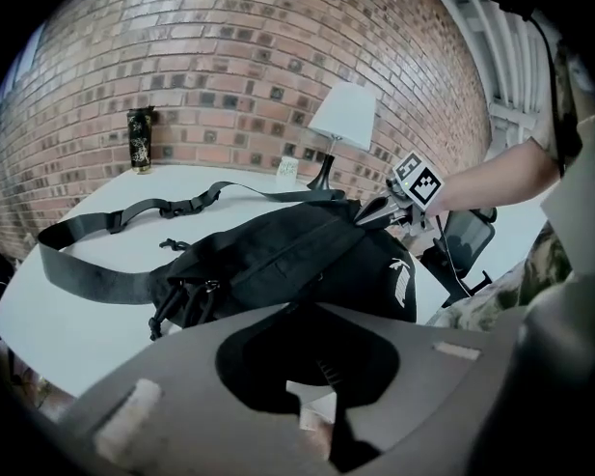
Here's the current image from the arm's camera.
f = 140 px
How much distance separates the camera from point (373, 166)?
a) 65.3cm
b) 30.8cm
a
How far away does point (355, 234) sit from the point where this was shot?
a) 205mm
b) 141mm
a
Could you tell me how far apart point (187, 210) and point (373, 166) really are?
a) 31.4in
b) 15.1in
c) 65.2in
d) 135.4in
a
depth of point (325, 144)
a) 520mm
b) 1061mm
a
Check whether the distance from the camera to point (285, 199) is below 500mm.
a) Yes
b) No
a
